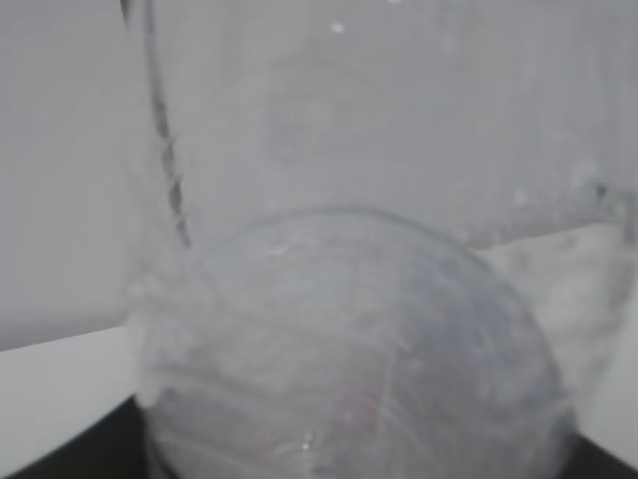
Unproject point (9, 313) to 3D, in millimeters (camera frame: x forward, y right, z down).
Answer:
(338, -195, 46)

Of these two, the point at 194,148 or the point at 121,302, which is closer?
the point at 194,148

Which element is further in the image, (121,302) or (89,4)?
(121,302)

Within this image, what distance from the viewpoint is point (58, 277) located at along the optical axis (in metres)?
0.33

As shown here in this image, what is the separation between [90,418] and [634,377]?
289 millimetres

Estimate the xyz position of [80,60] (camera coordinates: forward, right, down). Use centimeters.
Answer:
(27.4, -12.4, -9.4)

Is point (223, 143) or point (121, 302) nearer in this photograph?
point (223, 143)

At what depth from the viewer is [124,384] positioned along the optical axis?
30.3 cm

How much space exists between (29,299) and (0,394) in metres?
0.06

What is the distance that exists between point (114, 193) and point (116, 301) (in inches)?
3.13

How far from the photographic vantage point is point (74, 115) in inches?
11.31

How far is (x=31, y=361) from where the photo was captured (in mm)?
324

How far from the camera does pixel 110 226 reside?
324 millimetres

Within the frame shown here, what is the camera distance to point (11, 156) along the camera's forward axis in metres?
0.29

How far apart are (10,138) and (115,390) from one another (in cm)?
14.9

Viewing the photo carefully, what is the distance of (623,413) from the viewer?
0.868ft

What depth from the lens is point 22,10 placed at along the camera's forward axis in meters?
0.26
